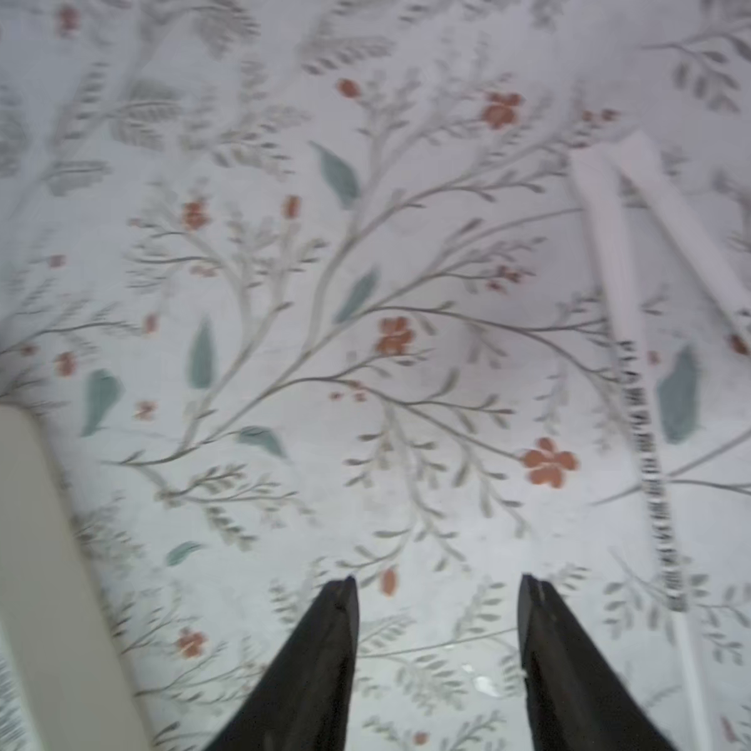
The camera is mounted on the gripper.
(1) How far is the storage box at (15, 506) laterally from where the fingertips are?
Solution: left: 19.5 cm
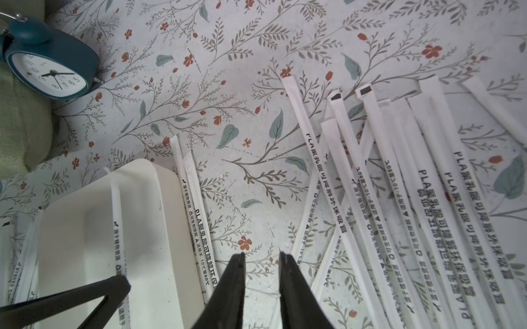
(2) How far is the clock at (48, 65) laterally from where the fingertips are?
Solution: left: 30.2 cm
